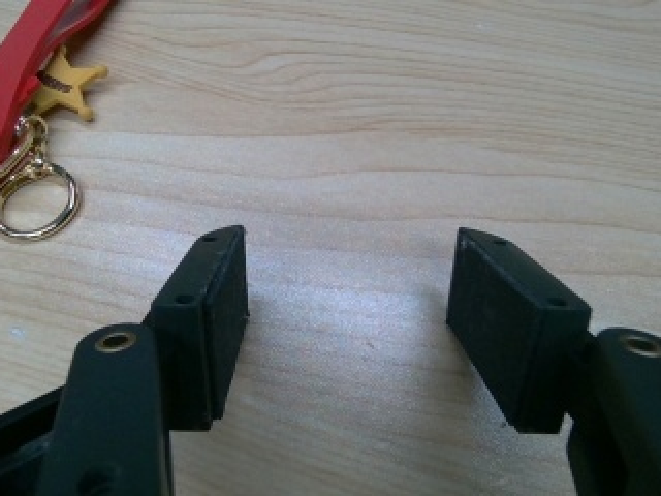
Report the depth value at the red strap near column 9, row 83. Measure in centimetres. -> It's 12.2 centimetres away.
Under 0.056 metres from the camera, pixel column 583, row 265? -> Nope.
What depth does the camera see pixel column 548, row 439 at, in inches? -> It's about 3.9 inches away.
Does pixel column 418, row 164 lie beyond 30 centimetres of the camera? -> Nope.
